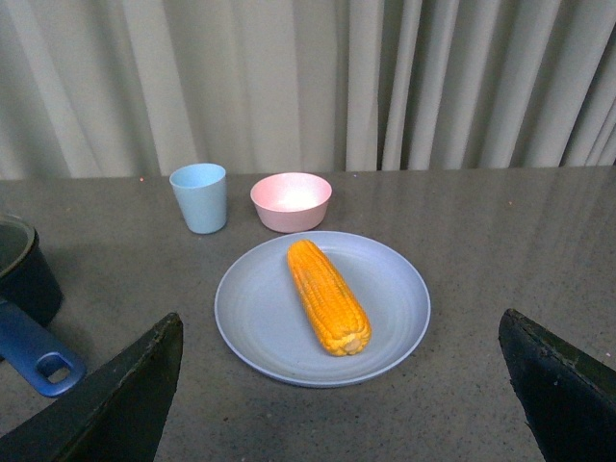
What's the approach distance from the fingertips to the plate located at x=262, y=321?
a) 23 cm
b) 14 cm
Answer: a
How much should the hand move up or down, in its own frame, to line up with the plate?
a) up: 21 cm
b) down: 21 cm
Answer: b
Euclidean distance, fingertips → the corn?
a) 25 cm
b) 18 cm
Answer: a
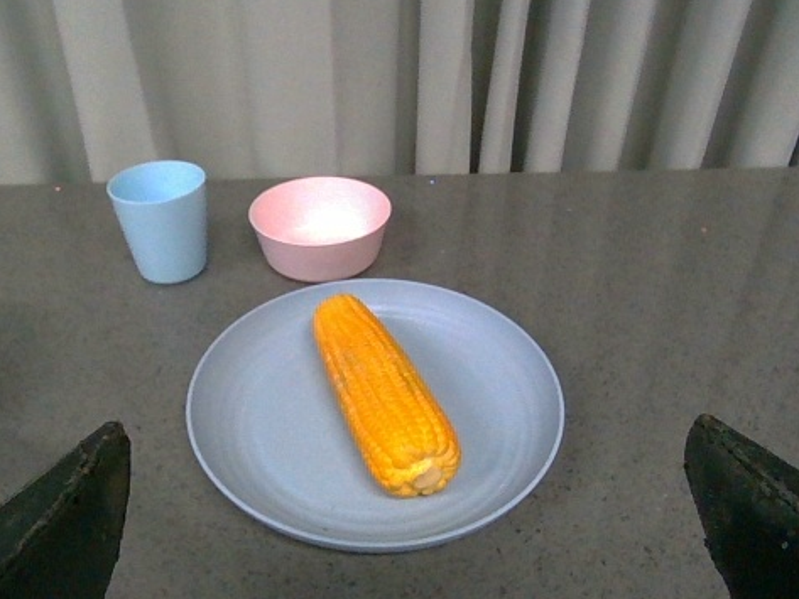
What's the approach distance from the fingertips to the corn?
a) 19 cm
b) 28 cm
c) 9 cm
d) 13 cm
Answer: a
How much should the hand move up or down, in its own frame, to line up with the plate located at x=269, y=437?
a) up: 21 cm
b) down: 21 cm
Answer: b
